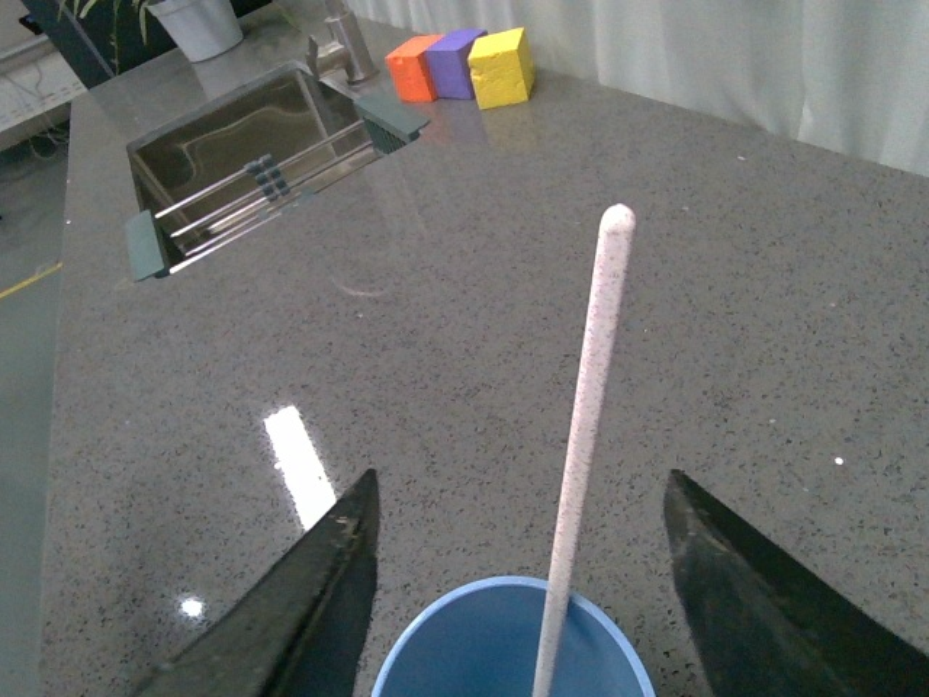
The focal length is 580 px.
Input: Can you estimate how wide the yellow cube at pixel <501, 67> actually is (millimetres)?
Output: It measures about 71 mm.
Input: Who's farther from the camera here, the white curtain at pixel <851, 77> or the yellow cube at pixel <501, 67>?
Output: That's the yellow cube.
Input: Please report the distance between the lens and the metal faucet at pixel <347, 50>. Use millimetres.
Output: Its depth is about 846 mm.
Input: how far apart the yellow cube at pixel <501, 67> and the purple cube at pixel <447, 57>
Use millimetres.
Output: The distance is about 80 mm.
